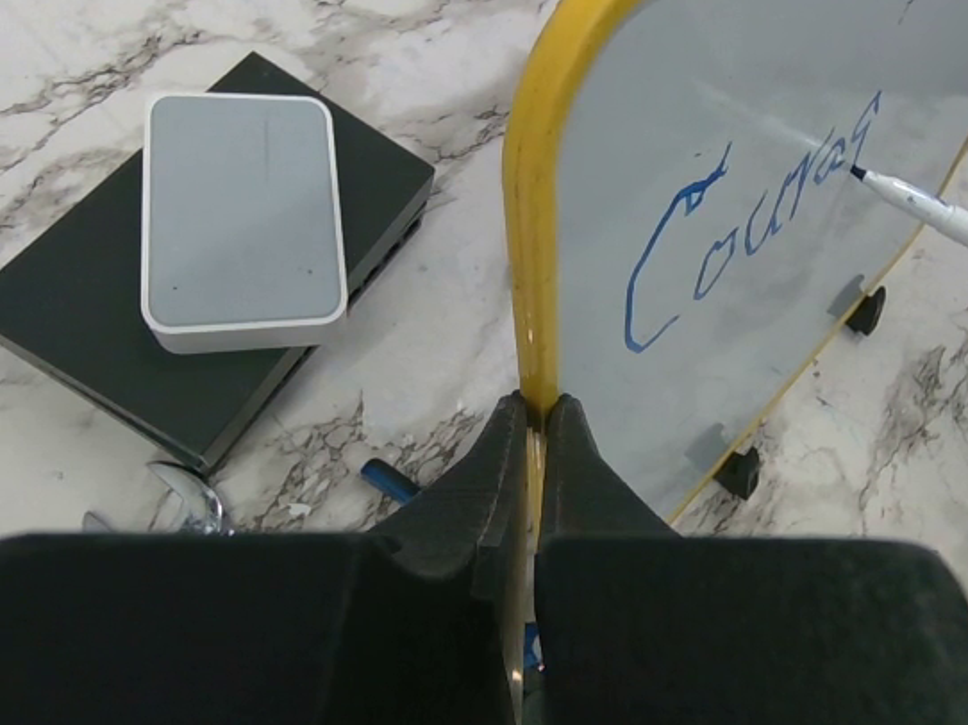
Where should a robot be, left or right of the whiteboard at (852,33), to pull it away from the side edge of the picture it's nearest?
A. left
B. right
A

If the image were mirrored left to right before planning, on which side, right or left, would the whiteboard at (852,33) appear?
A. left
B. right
A

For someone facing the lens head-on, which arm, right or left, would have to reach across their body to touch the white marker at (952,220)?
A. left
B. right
B

